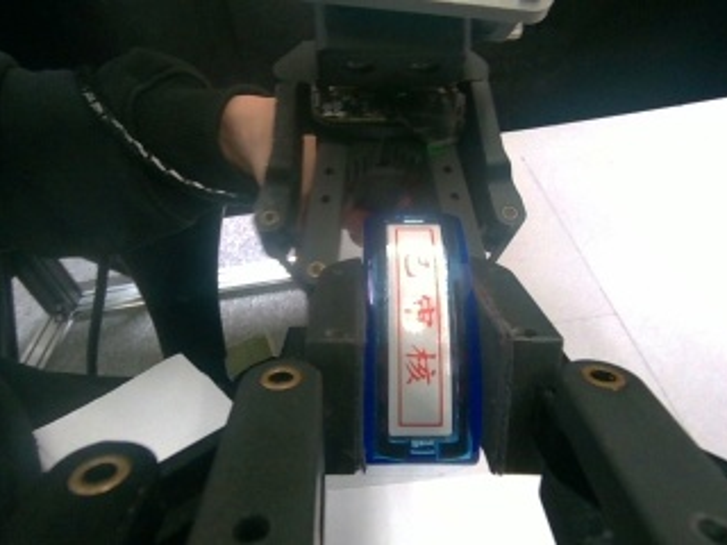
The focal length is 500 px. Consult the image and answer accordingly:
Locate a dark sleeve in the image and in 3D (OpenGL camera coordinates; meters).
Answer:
[57,137], at (-0.164, 0.073, -0.264)

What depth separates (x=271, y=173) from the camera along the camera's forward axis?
0.510 ft

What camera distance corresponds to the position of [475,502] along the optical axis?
0.239 metres

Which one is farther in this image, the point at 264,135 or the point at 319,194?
the point at 264,135

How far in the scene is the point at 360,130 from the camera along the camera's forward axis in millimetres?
162

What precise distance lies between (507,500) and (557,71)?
0.962m

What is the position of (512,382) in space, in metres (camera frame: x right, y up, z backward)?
(0.021, -0.016, -0.070)

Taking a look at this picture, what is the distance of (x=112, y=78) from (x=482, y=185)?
221 millimetres

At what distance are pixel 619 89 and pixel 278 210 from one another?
40.44 inches

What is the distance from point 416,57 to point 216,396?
27.9 centimetres

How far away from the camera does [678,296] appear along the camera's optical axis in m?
0.313

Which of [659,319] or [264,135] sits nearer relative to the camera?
[264,135]

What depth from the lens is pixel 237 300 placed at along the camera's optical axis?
1.386 meters

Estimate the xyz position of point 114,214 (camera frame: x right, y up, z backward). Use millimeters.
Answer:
(-141, 33, -280)

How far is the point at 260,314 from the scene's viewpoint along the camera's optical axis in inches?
52.45

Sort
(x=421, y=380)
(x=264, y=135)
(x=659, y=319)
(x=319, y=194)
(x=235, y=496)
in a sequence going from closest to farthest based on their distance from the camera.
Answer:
(x=235, y=496) → (x=421, y=380) → (x=319, y=194) → (x=264, y=135) → (x=659, y=319)

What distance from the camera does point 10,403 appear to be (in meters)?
0.297

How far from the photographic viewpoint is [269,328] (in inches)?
50.76
